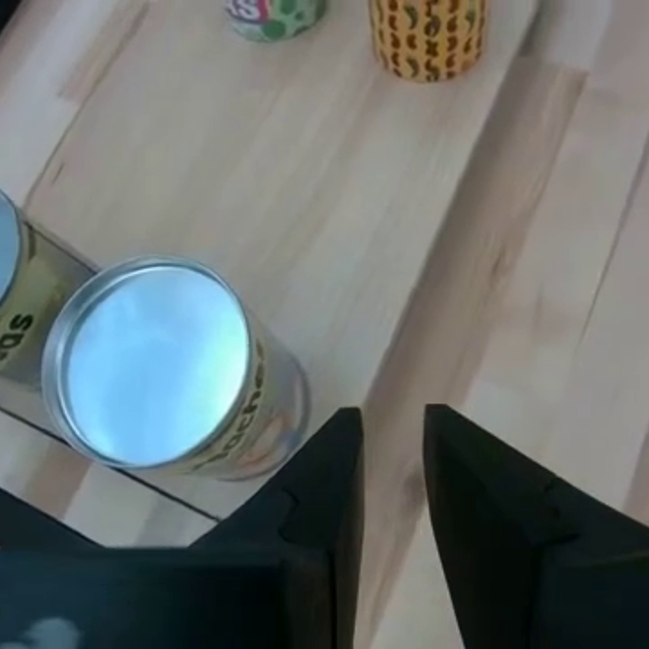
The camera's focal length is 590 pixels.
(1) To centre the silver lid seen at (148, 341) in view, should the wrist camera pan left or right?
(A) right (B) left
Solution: B
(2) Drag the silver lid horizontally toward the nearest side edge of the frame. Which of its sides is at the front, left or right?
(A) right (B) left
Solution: B
